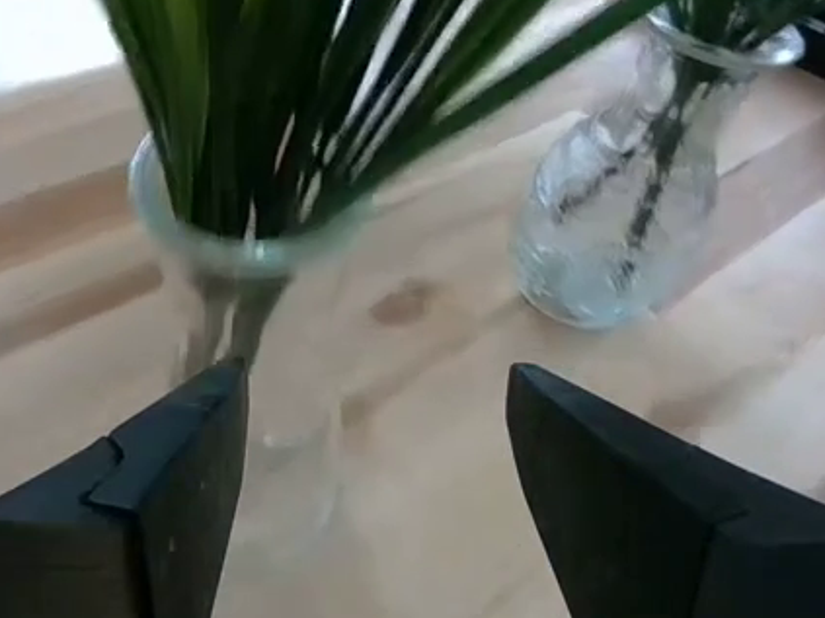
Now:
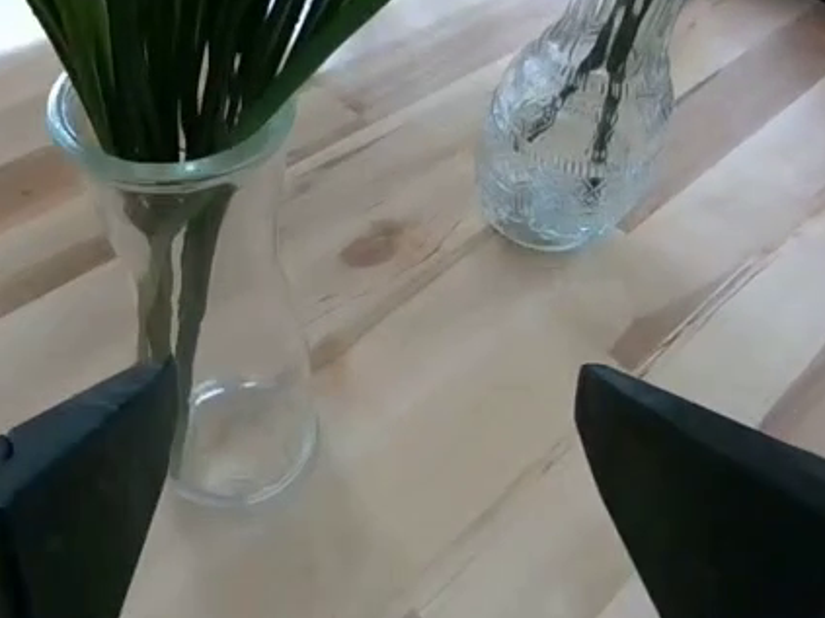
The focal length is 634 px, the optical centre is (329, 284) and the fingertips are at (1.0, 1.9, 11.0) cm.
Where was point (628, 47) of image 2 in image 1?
[678, 140]
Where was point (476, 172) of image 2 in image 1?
[512, 241]
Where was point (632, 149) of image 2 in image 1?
[672, 237]
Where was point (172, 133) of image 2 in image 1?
[246, 210]
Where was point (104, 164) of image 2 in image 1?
[179, 237]
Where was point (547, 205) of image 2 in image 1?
[581, 282]
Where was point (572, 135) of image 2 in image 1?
[612, 216]
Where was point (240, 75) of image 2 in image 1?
[320, 161]
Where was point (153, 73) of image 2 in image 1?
[238, 156]
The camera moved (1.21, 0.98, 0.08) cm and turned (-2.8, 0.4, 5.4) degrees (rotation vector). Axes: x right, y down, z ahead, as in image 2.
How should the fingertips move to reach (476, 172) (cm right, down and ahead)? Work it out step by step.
In image 1: (512, 241)
Lens distortion: small
With the camera's turn undone = (512, 241) rotated by (2.8, -0.4, -5.4) degrees = (502, 193)
Parallax in x = 502 - 476 = 26 px
Pixels from centre = 502 - 329 = 173 px
Depth = (focal length * move right - pixels from centre * move ahead) / parallax = (634 * 1.21 - 173 * 0.08) / 26 = (767.14 - 13.84) / 26 = 753.3 / 26 = 29.0 cm
Right of the camera = (x - centre x) * depth / focal length = (476 - 329) * 29.0 / 634 = 6.7 cm
Down from the camera = (y - centre y) * depth / focal length = (172 - 284) * 29.0 / 634 = -5.1 cm
Offset = (right, down, depth) - fingertips = (6.7, -5.1, 29.0) - (1.0, 1.9, 11.0) = (5.7, -7.0, 18.0) cm
Is that point where the fingertips would close? no
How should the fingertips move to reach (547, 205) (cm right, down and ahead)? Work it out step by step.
In image 1: (581, 282)
Lens distortion: small
With the camera's turn undone = (581, 282) rotated by (2.8, -0.4, -5.4) degrees = (574, 228)
Parallax in x = 574 - 547 = 27 px
Pixels from centre = 574 - 329 = 245 px
Depth = (focal length * move right - pixels from centre * move ahead) / parallax = (634 * 1.21 - 245 * 0.08) / 27 = (767.14 - 19.6) / 27 = 747.54 / 27 = 27.7 cm
Right of the camera = (x - centre x) * depth / focal length = (547 - 329) * 27.7 / 634 = 9.5 cm
Down from the camera = (y - centre y) * depth / focal length = (205 - 284) * 27.7 / 634 = -3.5 cm
Offset = (right, down, depth) - fingertips = (9.5, -3.5, 27.7) - (1.0, 1.9, 11.0) = (8.5, -5.4, 16.7) cm
Is that point where the fingertips would close? no
